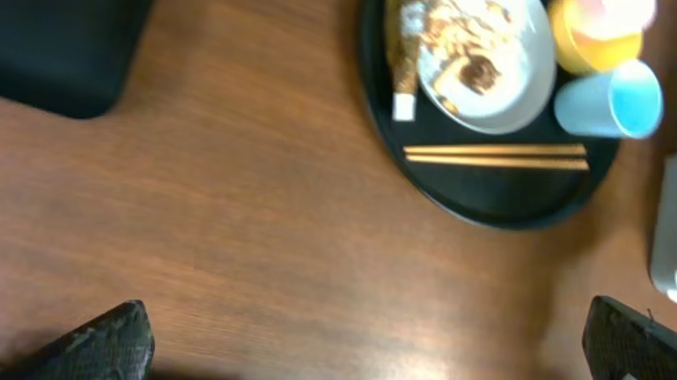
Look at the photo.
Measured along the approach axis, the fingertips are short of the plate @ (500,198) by 0.348 m.
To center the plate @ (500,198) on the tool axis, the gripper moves 0.139 m to the right and 0.172 m down.
